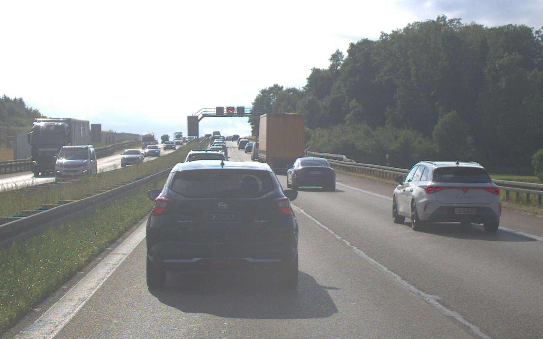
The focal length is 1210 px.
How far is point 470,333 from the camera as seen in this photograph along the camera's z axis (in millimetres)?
10454

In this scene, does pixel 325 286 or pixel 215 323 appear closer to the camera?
pixel 215 323

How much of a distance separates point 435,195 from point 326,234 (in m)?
2.39

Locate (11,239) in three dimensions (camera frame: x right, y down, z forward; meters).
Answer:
(-3.00, 0.80, 13.85)

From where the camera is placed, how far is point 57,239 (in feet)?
49.4

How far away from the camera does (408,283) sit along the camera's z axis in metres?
14.7

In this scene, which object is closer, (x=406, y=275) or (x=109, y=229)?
(x=406, y=275)

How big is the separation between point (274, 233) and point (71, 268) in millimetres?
2635

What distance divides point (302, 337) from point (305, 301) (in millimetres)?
2656

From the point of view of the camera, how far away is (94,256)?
55.6ft

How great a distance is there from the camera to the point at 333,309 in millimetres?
12072

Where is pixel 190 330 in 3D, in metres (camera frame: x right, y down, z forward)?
(-0.71, 1.39, 10.48)

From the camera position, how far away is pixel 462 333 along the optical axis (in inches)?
413

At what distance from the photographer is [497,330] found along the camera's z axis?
35.6 feet

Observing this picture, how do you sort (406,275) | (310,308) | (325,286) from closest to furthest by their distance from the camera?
(310,308) < (325,286) < (406,275)

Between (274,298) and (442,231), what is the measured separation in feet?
40.3

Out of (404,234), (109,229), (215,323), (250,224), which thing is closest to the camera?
(215,323)

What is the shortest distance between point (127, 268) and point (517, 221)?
15.0 m

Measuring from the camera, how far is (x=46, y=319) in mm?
11270

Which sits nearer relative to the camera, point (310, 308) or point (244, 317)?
point (244, 317)

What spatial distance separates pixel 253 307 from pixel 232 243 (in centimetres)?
118

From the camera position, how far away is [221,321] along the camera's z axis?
1118 cm

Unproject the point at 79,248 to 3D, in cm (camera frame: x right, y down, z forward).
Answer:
(-249, 102, 1562)
